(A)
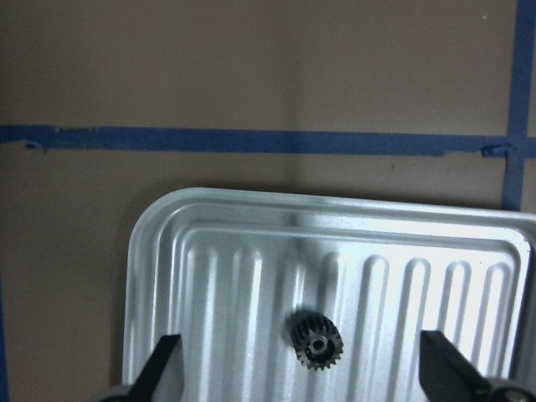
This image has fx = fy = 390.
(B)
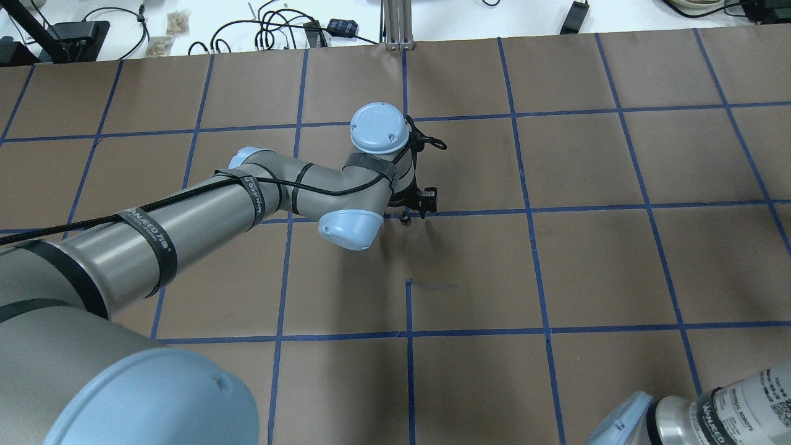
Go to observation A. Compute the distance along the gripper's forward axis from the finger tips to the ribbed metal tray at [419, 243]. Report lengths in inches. 0.9 inches
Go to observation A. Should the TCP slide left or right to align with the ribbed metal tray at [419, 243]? Right
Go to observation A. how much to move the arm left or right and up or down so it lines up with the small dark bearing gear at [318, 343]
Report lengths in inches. 0.4 inches to the right, 0.3 inches down
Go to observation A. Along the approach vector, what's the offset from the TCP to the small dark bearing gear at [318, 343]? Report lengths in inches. 0.5 inches
